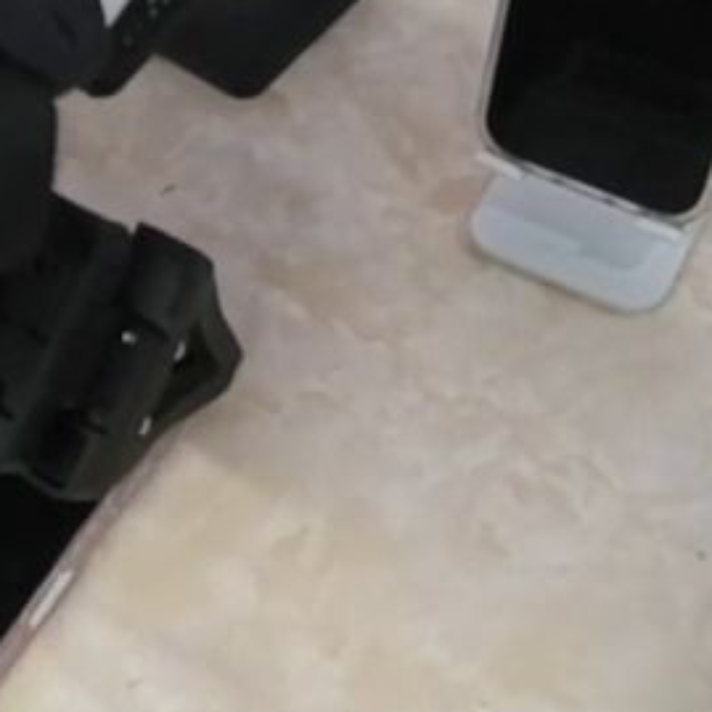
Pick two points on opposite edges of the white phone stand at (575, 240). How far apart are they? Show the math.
True size ≈ 6.6 cm
Edge pixels: (477, 208), (678, 275)
Size in the image = √((678 − 477)² + (275 − 208)²) = 212 px
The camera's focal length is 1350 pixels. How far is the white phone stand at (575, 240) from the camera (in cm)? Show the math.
Distance from the camera = focal length × true size / size in the image = 1350 × 6.6 / 212 = 42.0 cm
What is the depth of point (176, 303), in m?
0.32
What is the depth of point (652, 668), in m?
0.35
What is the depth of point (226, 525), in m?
0.38
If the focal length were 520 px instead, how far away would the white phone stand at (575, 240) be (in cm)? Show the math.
Distance from the camera = focal length × true size / size in the image = 520 × 6.6 / 212 = 16.2 cm
